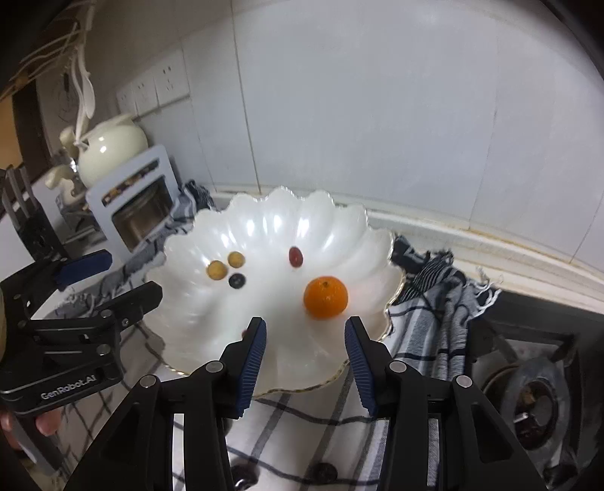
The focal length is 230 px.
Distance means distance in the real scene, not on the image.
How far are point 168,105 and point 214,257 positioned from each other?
0.999ft

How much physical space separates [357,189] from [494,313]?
254mm

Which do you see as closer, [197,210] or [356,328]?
[356,328]

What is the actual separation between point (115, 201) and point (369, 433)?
0.45 meters

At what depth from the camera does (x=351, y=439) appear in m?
0.15

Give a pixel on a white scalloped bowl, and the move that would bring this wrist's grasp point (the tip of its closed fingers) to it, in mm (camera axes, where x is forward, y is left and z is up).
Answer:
(279, 215), offset (202, 38, 100)

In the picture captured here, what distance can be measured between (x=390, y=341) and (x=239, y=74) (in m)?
0.39

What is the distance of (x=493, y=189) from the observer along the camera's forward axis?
0.731 ft

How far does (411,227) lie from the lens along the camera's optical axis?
30.4 centimetres

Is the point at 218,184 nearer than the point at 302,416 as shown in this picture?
No

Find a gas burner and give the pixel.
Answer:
[536, 397]

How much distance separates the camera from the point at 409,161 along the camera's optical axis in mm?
255

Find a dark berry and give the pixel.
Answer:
(237, 280)

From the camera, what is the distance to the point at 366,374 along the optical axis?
78mm

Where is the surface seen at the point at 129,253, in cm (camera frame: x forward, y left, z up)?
(32.0, 30.6, 1.1)

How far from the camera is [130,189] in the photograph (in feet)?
0.98

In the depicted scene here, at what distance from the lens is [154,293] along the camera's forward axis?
0.12 m

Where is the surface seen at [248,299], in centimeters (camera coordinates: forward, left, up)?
(27.3, 6.8, -4.8)

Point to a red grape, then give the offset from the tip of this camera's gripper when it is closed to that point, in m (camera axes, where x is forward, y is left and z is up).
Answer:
(295,257), offset (0.169, 0.014, 0.039)

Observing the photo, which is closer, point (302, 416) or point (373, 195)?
point (302, 416)

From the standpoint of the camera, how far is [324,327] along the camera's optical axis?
0.773 feet
